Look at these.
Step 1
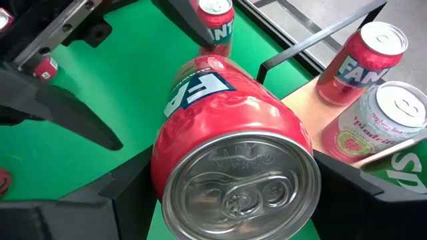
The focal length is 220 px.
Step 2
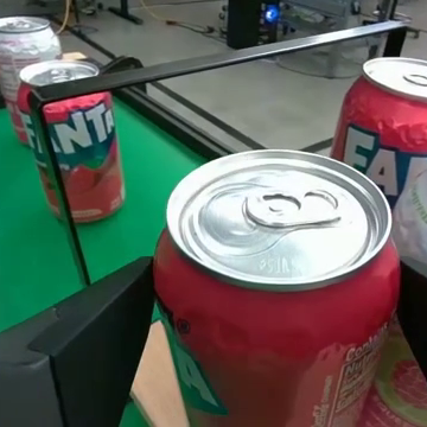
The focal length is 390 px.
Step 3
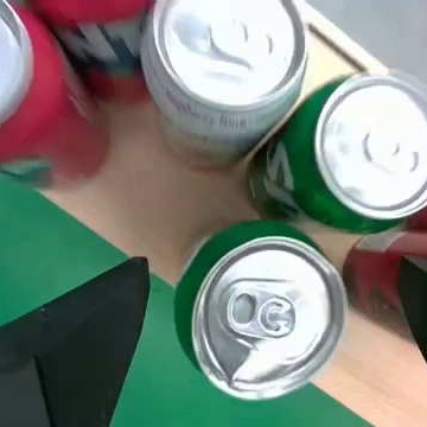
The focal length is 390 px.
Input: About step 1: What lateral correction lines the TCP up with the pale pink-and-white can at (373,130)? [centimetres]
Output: 16 cm to the right
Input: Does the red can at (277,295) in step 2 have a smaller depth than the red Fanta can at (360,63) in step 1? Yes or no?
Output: Yes
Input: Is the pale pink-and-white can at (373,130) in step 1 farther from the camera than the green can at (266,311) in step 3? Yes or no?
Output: Yes
